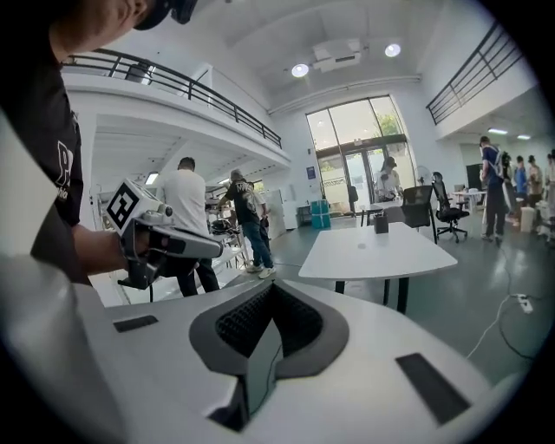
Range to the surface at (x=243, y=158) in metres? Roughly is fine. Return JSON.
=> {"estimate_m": 3.7}
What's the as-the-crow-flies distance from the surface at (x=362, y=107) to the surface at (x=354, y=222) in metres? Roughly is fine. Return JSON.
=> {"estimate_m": 4.5}
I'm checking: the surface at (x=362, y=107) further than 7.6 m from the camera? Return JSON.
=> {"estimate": false}
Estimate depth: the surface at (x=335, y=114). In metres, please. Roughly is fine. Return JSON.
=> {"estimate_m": 4.1}
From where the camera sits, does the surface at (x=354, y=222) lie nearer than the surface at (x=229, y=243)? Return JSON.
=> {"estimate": false}
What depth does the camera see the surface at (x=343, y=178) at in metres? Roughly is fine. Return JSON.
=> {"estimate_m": 4.5}
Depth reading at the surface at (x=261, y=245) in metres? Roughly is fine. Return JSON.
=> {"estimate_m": 2.0}
